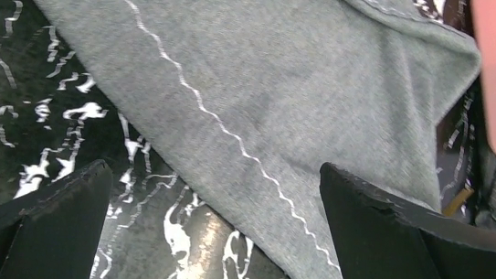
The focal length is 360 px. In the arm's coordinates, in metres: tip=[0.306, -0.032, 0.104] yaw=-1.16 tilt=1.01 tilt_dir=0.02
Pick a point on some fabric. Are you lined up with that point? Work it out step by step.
Fabric: at (262, 47)
Spot straight below the gripper: (142, 157)
Error right in the image ≈ 0.095 m
Error up in the image ≈ 0.085 m
Image right, in the arm's axes = (cos(yaw), sin(yaw)) = (cos(-1.16), sin(-1.16)) = (0.399, -0.917)
Image up, in the arm's axes = (-sin(yaw), cos(yaw)) = (0.917, 0.399)
Move = error right × image right + error up × image up = 0.095 × (0.399, -0.917) + 0.085 × (0.917, 0.399) = (0.116, -0.053) m
Target = tip + move = (0.306, -0.032) + (0.116, -0.053) = (0.422, -0.085) m
Distance to move = √(0.116² + (-0.053)²) = 0.128 m
Lined up (within 0.02 m)? 0.128 ≥ 0.02, so no
